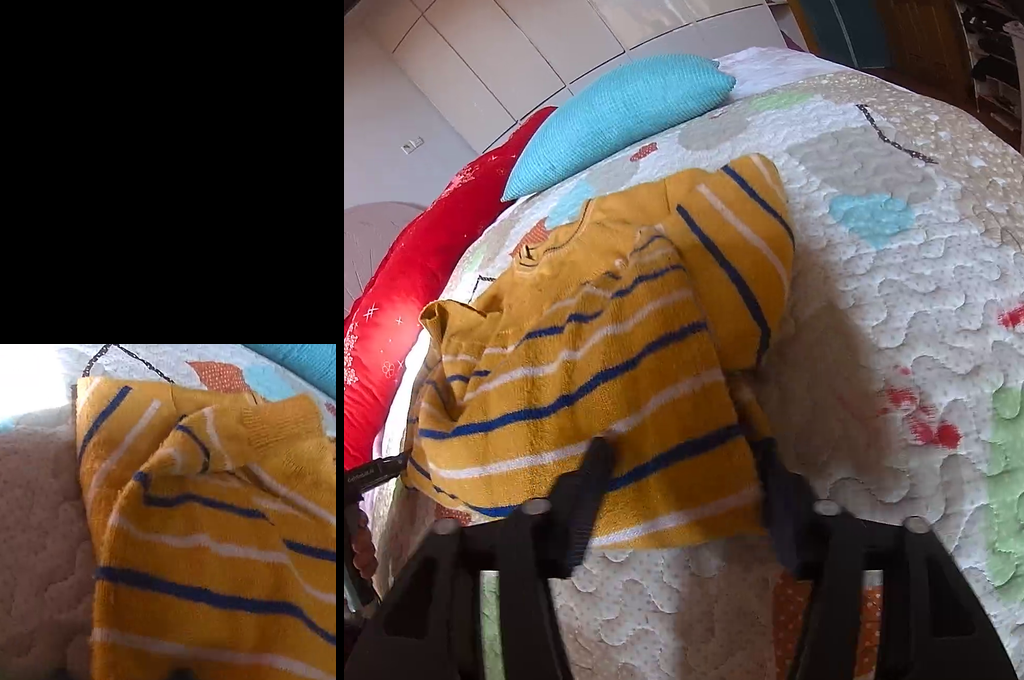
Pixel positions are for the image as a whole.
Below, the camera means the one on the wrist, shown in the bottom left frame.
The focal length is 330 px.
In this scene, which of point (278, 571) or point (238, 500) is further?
point (238, 500)

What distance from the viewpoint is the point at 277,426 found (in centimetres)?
17.8

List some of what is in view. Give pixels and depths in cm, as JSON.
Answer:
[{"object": "small yellow sweater", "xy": [258, 577], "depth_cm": 13.4}]

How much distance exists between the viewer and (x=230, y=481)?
172 millimetres

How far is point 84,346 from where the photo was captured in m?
0.265

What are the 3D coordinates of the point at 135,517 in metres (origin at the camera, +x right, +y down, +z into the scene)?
(-0.013, 0.002, 0.129)

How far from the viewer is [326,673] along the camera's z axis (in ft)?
0.402

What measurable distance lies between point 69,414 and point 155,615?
0.144 metres

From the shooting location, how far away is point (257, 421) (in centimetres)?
17.7

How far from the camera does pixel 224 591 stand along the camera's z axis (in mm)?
125

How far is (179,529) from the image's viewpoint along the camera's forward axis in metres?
0.133

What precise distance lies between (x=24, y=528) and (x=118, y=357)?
0.208 m

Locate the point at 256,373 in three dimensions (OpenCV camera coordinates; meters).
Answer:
(0.112, -0.177, 0.373)

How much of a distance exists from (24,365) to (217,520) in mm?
189

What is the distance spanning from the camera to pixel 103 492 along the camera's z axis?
146mm

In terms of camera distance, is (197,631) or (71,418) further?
(71,418)

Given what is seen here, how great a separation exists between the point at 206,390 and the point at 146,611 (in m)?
0.247

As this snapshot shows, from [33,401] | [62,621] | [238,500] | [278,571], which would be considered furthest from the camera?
[33,401]
